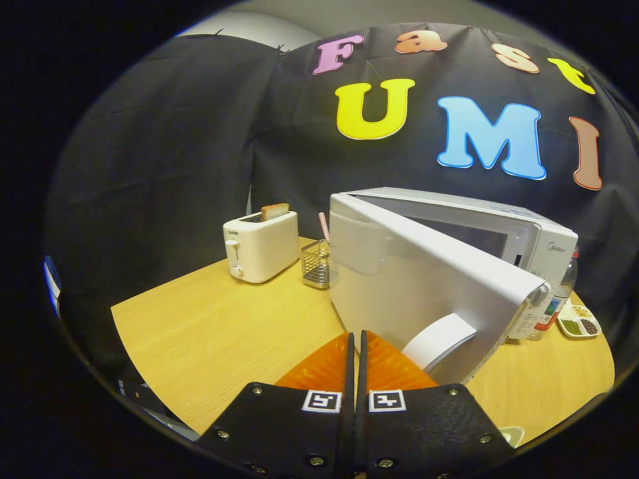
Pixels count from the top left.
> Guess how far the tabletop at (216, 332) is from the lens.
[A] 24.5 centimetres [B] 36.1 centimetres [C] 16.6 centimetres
[B]
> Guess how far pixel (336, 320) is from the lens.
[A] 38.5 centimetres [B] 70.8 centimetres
[A]
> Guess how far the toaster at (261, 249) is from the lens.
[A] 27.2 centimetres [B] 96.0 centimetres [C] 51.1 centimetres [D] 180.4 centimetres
[C]
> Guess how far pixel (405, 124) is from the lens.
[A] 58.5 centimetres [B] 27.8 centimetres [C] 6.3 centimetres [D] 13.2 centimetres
[A]
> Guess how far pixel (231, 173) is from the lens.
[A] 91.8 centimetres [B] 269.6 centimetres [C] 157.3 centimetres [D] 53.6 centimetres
[A]
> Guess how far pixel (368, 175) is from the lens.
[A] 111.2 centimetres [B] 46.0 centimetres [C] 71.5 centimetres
[C]
